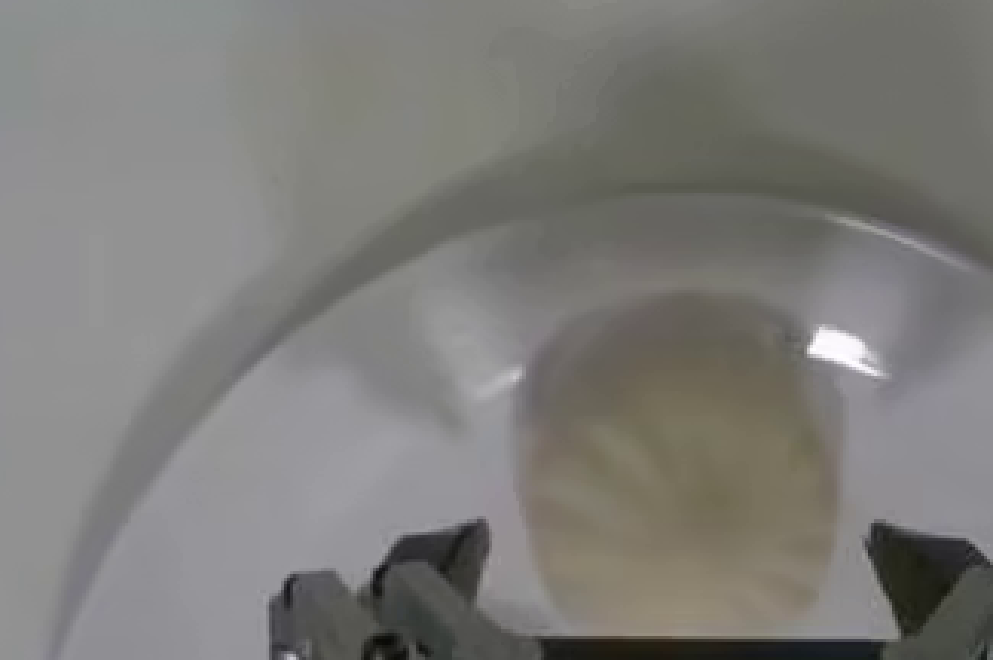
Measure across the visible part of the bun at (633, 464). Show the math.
True size ≈ 8.4 cm
Edges: (517, 464), (841, 464)
Size in pixels = 841 - 517 = 324 px
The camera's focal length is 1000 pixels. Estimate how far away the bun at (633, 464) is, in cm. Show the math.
Distance from the camera = focal length × true size / size in pixels = 1000 × 8.4 / 324 = 25.9 cm
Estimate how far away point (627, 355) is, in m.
0.252
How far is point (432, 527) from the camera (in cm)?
25.1
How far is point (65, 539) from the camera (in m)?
0.249
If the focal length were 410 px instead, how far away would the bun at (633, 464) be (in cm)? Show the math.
Distance from the camera = focal length × true size / size in pixels = 410 × 8.4 / 324 = 10.6 cm
